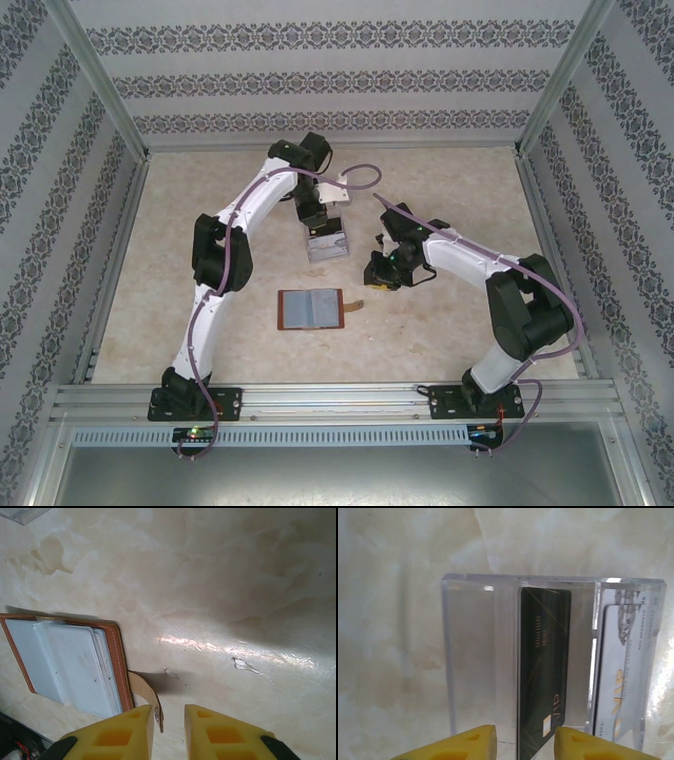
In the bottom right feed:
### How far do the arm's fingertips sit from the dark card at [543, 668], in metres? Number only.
0.036

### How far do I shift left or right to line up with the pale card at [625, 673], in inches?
2.3 right

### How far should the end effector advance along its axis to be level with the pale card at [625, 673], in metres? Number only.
0.049

